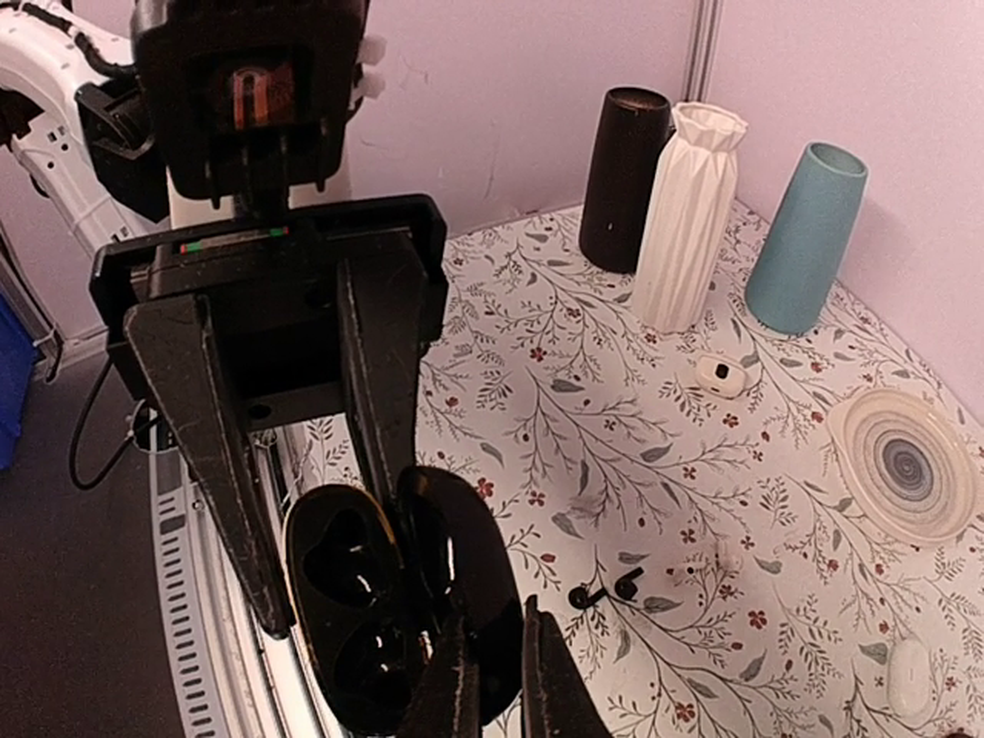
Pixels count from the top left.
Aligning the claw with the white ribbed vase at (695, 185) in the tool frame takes 178 millimeters to the right and 52 millimeters up.
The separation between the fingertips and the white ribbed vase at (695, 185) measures 428 millimeters.
